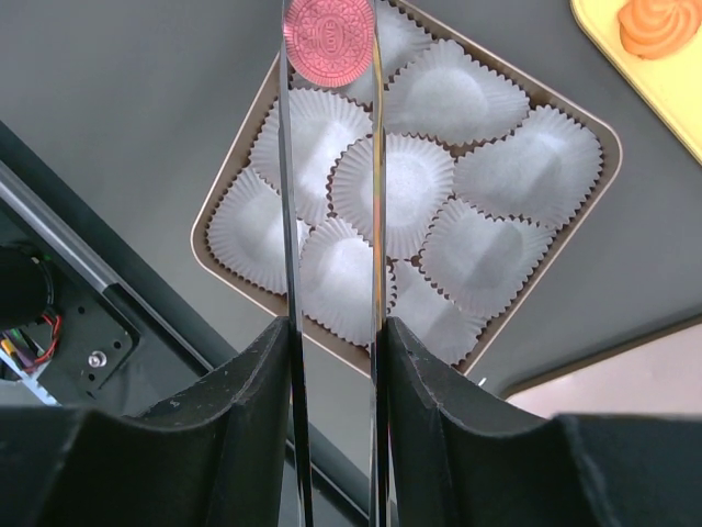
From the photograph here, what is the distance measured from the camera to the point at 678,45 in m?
0.23

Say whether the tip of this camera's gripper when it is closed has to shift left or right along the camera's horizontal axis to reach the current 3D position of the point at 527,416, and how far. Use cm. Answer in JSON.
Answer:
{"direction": "right", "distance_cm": 3.3}

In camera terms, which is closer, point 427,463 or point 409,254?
point 427,463

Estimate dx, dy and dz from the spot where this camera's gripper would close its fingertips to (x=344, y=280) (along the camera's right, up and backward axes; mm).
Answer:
(0, 11, -137)

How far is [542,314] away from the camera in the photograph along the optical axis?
0.28 metres

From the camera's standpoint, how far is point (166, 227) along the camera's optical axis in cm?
32.0

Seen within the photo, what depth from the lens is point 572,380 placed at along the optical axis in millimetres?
288

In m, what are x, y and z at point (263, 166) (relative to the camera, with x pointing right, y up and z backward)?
(-0.056, 0.064, -0.274)

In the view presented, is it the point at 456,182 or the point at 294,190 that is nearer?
the point at 456,182

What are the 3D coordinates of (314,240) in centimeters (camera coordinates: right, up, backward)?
(-2.3, 1.7, -27.3)

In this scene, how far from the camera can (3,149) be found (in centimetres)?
33.3

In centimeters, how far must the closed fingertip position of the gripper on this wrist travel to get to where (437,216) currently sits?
12.8

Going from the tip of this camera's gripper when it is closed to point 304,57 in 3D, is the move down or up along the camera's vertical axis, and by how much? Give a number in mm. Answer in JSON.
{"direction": "up", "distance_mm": 114}

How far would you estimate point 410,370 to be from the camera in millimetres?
97

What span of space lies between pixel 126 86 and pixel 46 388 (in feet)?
0.86

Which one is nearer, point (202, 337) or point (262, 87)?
point (262, 87)

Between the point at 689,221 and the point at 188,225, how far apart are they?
0.33 meters

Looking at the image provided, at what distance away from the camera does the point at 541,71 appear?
25.4 cm

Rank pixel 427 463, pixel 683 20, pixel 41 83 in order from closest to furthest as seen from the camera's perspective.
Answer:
pixel 427 463 < pixel 683 20 < pixel 41 83

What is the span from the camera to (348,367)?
314 millimetres

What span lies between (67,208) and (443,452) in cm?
36.8

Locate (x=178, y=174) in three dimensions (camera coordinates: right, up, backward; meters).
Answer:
(-0.125, 0.067, -0.309)

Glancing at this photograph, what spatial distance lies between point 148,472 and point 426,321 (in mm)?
235

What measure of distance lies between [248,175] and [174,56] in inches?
4.13

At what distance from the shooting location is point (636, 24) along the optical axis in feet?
0.76

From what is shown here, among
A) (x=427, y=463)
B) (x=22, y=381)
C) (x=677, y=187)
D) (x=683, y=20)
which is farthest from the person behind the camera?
(x=22, y=381)

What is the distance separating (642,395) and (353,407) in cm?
19.6
